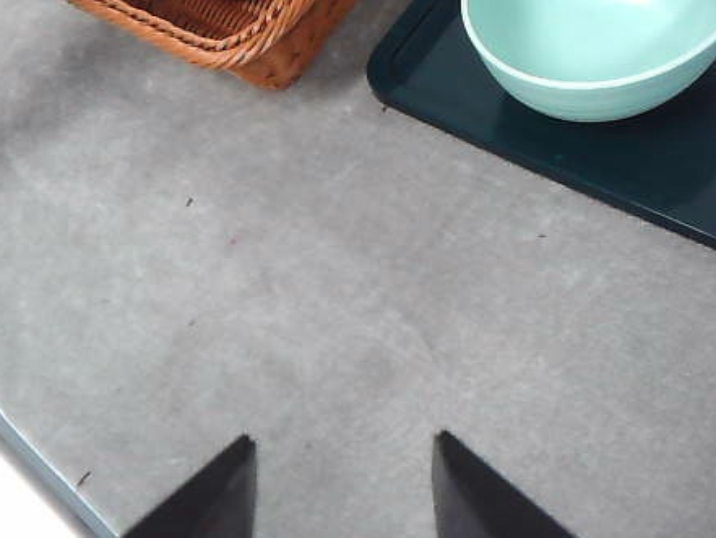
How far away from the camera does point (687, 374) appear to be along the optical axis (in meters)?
0.29

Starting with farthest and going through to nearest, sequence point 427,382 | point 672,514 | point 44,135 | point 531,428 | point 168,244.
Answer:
point 44,135 > point 168,244 > point 427,382 > point 531,428 > point 672,514

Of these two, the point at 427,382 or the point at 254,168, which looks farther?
the point at 254,168

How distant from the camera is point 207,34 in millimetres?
466

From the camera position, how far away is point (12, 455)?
1.237 feet

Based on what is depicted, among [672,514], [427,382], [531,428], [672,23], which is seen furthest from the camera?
[672,23]

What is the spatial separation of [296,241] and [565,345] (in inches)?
5.75

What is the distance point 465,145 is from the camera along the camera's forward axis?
0.38 meters

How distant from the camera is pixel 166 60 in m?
0.48

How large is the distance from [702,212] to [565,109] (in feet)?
0.24

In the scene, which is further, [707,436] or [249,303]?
[249,303]

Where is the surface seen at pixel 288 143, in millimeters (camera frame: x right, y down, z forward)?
(-40, -71, 414)

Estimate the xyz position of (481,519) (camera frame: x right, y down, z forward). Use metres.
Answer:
(0.015, 0.031, 0.091)

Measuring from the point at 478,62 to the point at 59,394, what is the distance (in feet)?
0.93

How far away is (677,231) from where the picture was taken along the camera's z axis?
31.9cm

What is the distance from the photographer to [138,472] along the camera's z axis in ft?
1.14

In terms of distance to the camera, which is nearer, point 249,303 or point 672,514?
point 672,514

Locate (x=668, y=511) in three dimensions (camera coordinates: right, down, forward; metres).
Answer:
(0.115, 0.090, 0.274)

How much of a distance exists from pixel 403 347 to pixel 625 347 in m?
0.10

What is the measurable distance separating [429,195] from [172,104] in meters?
0.19

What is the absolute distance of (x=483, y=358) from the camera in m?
0.32

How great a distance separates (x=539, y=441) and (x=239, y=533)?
217mm

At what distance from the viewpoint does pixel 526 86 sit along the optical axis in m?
0.32
